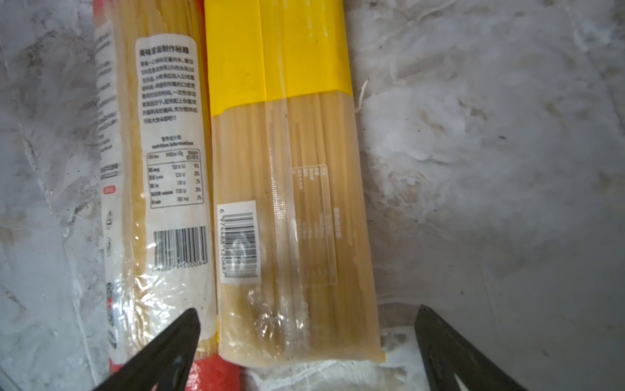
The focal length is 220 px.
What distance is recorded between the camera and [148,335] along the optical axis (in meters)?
0.12

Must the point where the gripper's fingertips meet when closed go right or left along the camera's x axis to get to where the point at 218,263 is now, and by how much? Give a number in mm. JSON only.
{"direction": "left", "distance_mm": 46}

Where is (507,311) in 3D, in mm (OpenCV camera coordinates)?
(98, 54, 106)

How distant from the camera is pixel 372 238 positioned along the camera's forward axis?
0.12 meters

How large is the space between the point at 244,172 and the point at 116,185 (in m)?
0.08

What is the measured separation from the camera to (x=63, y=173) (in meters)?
0.18

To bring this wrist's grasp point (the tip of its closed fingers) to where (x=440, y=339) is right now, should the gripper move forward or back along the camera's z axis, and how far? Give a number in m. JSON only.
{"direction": "back", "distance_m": 0.017}

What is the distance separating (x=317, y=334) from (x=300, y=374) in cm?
4.8

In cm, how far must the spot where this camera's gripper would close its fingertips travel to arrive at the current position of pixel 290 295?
1.3

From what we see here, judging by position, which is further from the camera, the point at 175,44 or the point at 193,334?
the point at 175,44

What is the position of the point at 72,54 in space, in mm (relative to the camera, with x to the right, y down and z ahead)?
(-197, -109, 183)

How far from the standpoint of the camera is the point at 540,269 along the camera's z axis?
0.341 feet

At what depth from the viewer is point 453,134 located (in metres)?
0.11

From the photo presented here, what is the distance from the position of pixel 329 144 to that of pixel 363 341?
90 millimetres

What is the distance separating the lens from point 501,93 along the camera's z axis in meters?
0.11

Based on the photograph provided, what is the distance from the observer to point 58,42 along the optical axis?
18.7cm

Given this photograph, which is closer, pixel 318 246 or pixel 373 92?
pixel 318 246

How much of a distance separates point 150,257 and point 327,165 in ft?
0.36

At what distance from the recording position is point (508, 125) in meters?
0.11

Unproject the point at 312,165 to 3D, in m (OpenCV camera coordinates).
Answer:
(0.002, -0.013, 0.106)

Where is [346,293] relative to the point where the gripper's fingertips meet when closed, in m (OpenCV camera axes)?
(0.020, -0.006, 0.010)

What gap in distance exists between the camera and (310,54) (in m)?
0.11

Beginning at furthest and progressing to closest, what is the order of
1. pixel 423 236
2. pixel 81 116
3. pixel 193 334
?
pixel 81 116 > pixel 423 236 > pixel 193 334

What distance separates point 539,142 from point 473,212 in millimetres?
43

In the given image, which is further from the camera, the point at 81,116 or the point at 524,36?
the point at 81,116

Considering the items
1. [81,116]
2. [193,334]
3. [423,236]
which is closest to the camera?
[193,334]

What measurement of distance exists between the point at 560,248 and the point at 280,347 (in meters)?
0.14
